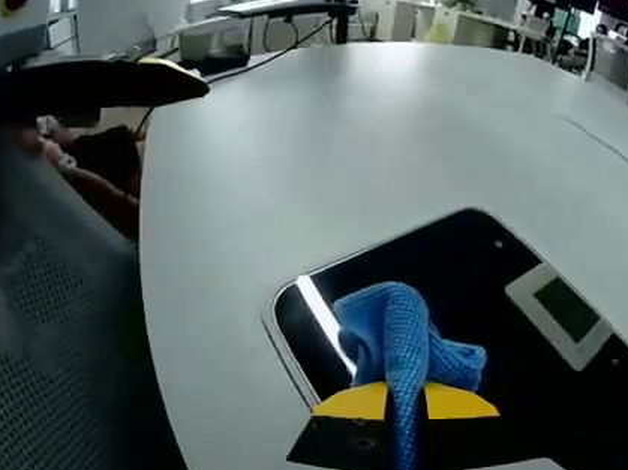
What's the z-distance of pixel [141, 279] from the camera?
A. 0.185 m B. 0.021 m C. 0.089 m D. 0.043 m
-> A.
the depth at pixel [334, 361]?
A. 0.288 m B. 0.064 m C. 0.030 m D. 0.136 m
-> D.
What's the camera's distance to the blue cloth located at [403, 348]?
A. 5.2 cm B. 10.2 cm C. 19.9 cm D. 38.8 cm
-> B.
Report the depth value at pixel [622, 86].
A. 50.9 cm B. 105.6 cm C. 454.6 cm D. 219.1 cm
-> B.
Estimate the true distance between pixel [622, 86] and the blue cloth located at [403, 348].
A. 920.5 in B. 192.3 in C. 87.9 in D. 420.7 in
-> C.
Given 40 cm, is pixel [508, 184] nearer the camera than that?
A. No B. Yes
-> B.
